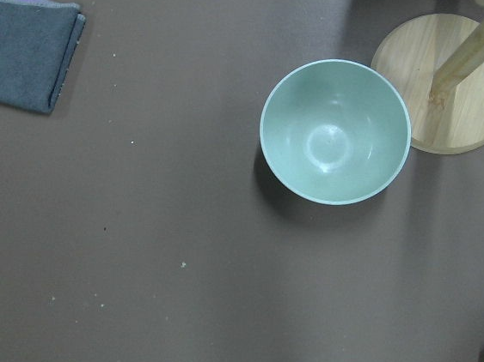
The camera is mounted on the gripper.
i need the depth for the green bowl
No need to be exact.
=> 41 centimetres, roughly.
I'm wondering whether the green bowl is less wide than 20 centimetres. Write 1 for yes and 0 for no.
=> 1
